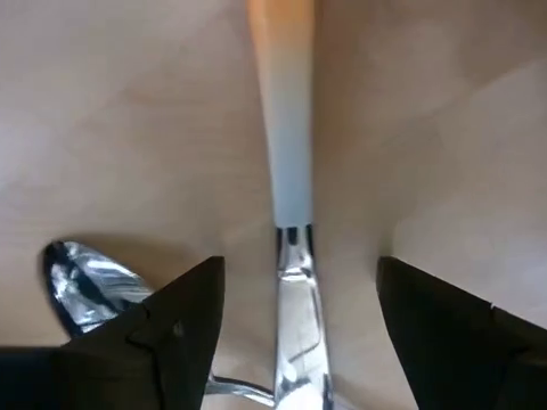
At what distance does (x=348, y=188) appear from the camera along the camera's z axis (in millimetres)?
99

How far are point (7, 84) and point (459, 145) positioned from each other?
11.3cm

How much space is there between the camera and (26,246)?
104 mm

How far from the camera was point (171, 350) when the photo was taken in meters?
0.065

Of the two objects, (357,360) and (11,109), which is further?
(357,360)

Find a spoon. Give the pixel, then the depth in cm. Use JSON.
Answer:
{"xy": [82, 277], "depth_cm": 10.7}

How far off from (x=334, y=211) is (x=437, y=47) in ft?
0.150

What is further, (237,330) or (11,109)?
(237,330)

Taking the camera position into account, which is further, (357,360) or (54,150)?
(357,360)

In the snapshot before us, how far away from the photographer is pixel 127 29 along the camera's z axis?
3.20 inches

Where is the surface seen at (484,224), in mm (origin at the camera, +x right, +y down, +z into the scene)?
(59, 6, 106)

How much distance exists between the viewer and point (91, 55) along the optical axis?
83 mm

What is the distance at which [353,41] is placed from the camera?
84mm

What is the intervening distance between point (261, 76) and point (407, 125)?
0.038 metres

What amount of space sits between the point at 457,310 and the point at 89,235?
9.5cm

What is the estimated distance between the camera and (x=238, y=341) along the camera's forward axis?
12.2 cm

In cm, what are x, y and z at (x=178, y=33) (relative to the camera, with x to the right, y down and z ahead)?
(-2.2, -3.9, 8.2)

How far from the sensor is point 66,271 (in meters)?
0.107
